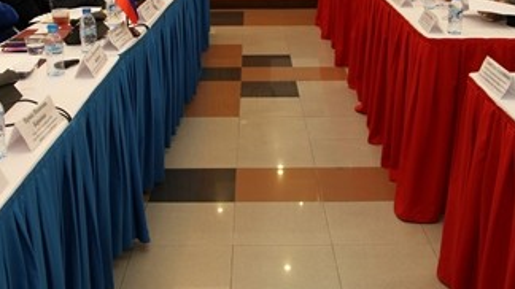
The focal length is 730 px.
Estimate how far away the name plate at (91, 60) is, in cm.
242.2
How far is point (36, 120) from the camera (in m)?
1.84
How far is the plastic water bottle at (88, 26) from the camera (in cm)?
275.8
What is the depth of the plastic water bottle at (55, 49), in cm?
252.3
